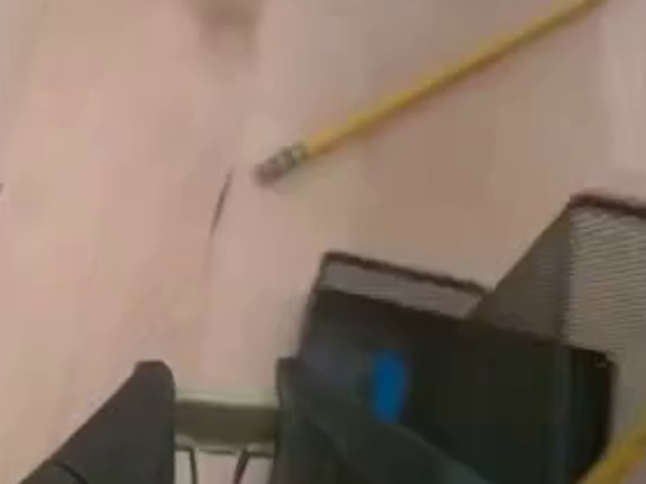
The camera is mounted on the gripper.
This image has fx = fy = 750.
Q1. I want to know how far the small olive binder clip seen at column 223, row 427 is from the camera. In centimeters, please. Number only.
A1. 9.6

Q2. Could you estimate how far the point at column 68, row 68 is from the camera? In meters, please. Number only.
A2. 0.306

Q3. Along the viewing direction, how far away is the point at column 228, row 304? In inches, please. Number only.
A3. 10.7

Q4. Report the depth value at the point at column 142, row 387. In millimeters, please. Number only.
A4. 89

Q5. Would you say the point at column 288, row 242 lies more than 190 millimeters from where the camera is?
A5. Yep.

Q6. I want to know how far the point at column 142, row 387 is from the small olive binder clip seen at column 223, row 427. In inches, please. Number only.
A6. 0.5

